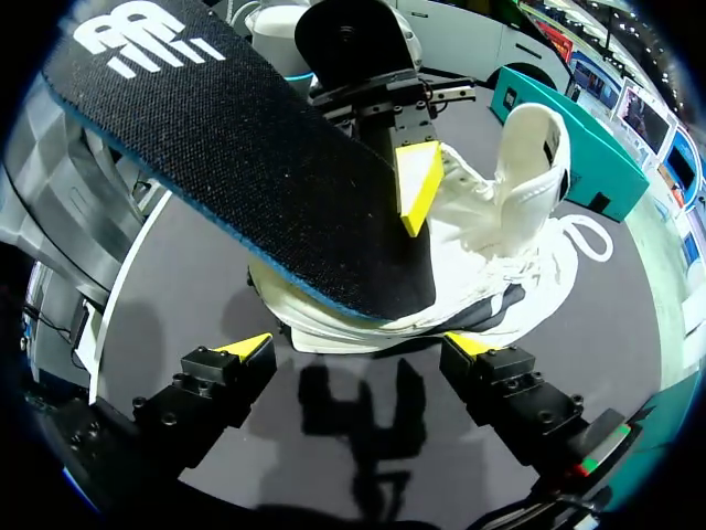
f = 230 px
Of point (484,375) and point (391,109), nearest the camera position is point (484,375).
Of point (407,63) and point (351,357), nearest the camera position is point (407,63).
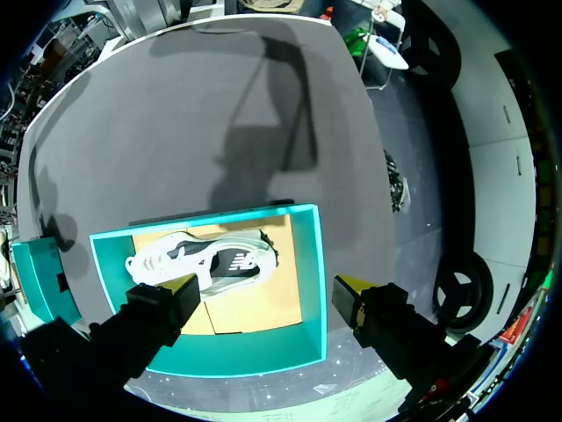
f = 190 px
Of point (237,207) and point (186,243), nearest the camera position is point (186,243).
